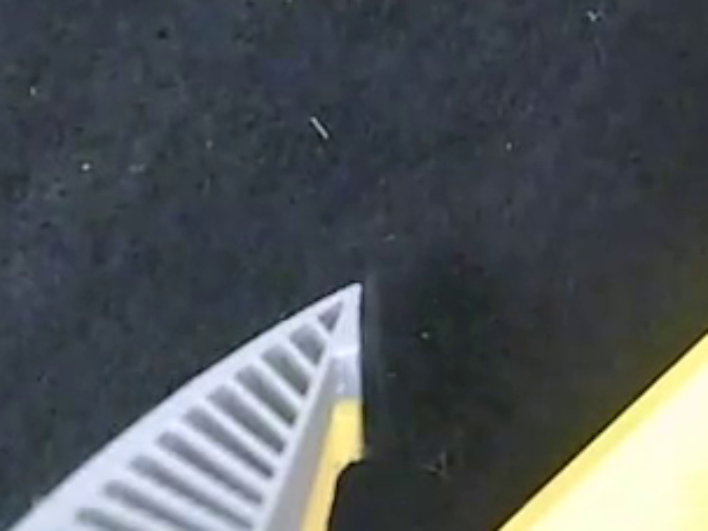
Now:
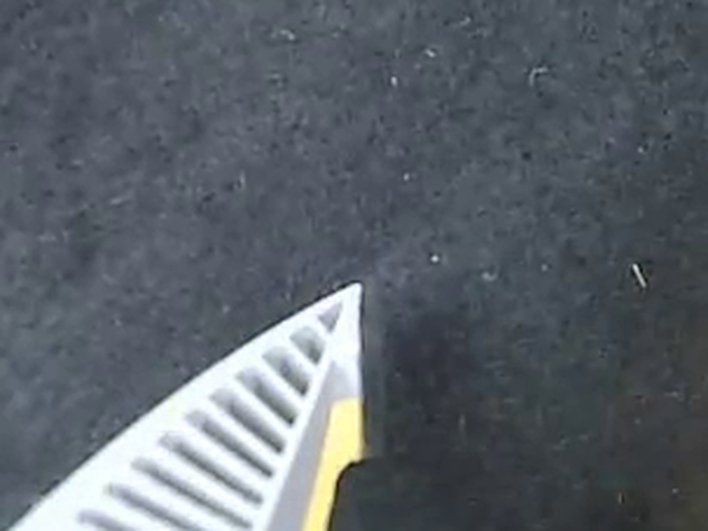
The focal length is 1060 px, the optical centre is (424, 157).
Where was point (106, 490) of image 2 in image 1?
on the gripper
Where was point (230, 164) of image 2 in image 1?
out of view
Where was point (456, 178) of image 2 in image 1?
[95, 80]
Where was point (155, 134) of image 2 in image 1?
out of view
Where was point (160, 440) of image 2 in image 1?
on the gripper
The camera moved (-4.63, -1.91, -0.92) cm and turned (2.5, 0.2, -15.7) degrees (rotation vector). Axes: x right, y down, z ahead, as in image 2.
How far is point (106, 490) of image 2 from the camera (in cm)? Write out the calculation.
Match in image 1: it moves with the camera, so can't triangulate
Estimated depth ~ 9.5 cm
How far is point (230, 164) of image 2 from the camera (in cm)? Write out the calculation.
Match in image 1: out of view, so can't triangulate
Estimated depth ~ 14.6 cm
